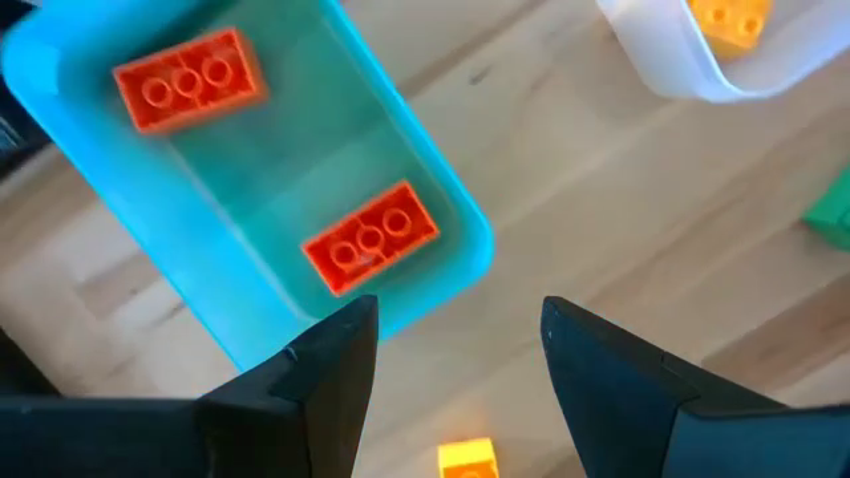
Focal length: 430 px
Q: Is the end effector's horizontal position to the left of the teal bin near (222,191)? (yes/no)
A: No
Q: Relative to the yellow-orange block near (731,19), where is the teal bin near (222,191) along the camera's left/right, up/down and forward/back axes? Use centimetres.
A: 25.9cm left, 7.8cm down and 3.7cm forward
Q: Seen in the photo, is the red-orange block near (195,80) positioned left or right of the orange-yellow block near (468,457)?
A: Left
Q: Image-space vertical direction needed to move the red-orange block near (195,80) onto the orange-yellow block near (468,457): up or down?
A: Down
